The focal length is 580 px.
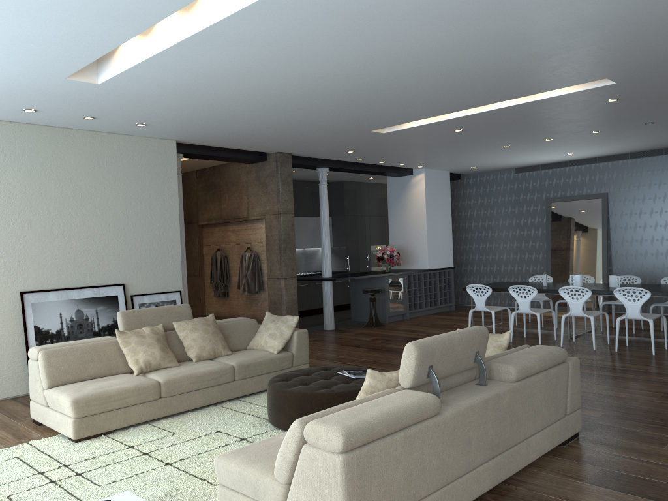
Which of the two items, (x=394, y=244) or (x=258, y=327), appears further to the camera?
(x=394, y=244)

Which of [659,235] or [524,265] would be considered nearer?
[659,235]

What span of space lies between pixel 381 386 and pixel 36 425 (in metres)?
3.59

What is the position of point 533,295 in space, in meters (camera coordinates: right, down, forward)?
(2.79, 0.63, 8.09)

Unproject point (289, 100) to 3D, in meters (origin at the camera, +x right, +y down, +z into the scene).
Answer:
(-0.45, -1.53, 5.89)

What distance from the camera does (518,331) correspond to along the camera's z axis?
9249 mm

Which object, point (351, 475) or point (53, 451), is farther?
point (53, 451)

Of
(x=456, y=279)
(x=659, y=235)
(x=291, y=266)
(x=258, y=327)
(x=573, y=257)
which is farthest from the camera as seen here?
(x=456, y=279)

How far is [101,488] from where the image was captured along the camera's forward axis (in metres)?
3.66

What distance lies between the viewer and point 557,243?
11652 mm

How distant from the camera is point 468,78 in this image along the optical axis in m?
5.38

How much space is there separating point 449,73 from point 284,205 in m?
4.37

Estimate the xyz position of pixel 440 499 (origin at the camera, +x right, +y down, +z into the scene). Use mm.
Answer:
(544, 1277, 2969)

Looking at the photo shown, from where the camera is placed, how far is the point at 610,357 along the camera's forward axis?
7.00 m

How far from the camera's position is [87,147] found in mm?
6885

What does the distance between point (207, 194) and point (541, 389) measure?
7.77 m

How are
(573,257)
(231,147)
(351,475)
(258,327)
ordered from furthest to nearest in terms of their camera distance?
(573,257)
(231,147)
(258,327)
(351,475)

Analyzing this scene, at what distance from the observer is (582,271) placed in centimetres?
1128

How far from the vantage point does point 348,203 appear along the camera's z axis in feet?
44.2

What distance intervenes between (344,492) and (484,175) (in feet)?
36.8

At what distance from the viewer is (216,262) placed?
1037 cm

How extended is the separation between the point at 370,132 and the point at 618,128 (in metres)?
3.62

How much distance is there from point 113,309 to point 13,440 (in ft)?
7.84
